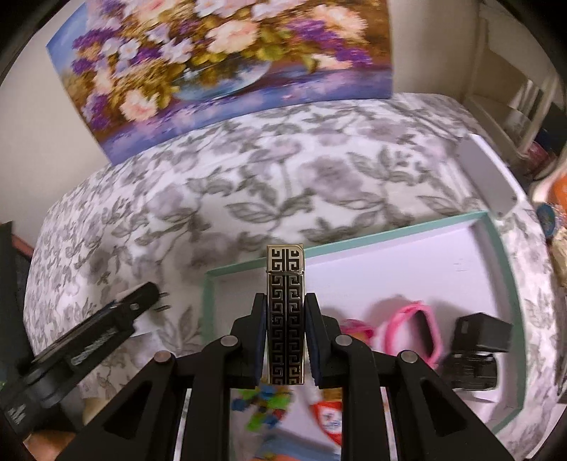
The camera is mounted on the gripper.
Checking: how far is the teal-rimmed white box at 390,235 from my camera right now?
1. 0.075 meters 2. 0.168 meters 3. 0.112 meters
2
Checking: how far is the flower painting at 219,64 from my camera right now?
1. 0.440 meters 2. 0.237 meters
2
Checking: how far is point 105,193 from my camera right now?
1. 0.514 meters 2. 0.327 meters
2
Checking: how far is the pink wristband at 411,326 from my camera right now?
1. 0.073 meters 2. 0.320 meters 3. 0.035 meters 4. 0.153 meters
4
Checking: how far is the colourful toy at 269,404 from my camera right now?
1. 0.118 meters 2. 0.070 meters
1
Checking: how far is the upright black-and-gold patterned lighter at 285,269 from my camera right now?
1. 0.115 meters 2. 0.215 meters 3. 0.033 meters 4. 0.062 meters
1
